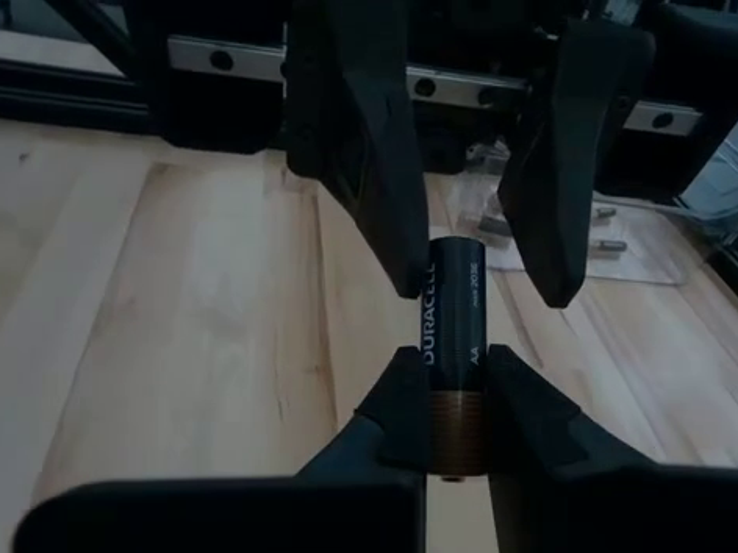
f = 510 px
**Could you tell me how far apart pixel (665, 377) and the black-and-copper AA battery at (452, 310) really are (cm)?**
32.8

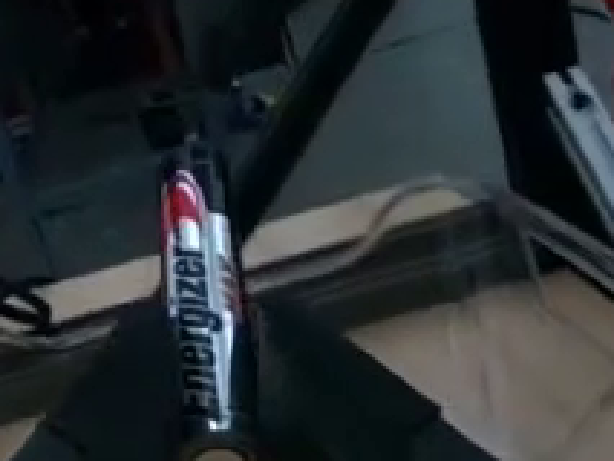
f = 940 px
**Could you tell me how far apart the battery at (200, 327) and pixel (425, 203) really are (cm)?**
52.9

